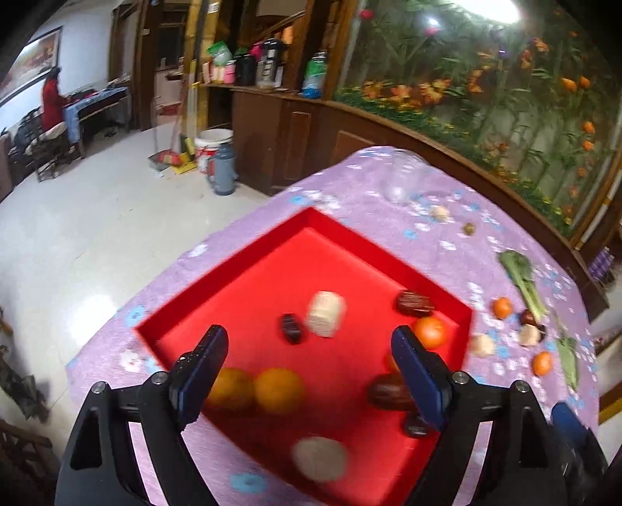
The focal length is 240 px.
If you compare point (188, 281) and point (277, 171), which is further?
point (277, 171)

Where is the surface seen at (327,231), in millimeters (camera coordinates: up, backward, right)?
(37, -289, 21)

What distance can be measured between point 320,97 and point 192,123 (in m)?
1.14

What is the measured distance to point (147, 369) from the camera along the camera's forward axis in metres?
0.15

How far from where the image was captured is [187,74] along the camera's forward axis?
129.8 cm

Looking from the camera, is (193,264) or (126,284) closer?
(193,264)

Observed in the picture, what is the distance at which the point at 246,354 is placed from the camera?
0.597ft

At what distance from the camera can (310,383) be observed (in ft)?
0.58

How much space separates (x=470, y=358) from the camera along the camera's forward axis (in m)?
0.22

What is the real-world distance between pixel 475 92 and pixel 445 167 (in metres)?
0.49

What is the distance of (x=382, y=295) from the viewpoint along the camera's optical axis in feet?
0.83

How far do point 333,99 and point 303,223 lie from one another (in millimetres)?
1318

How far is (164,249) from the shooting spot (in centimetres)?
117.9

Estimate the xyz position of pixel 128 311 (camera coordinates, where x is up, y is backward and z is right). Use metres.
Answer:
(-0.046, -0.173, -0.172)

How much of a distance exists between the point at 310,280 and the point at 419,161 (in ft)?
0.98

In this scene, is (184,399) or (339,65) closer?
(184,399)

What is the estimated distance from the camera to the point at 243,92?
3.970 feet
